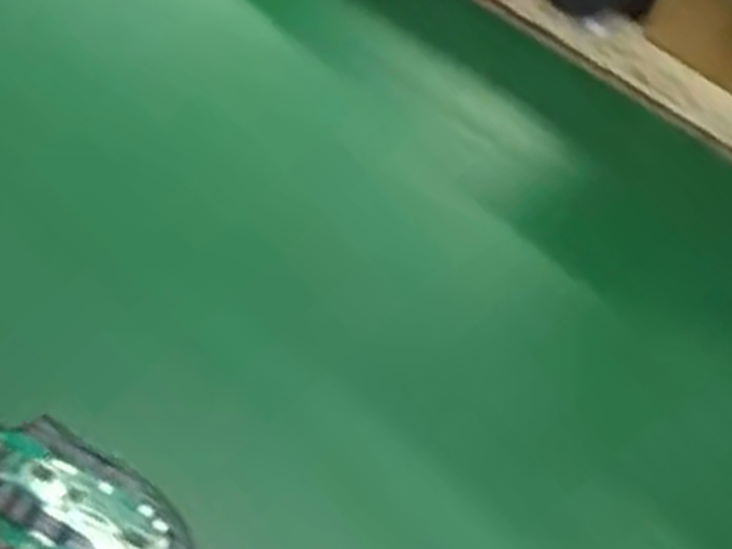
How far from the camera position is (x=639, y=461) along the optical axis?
553 mm

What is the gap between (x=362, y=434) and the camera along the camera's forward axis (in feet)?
1.968

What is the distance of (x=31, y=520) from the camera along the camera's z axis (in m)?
0.461

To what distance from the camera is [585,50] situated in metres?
0.605

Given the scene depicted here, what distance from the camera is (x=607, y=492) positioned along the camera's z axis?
554 mm

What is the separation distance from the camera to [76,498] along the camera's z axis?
1.535ft

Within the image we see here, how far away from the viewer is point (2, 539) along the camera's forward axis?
45.9cm

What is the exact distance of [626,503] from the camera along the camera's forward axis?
54.8 cm

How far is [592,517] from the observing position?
552 mm
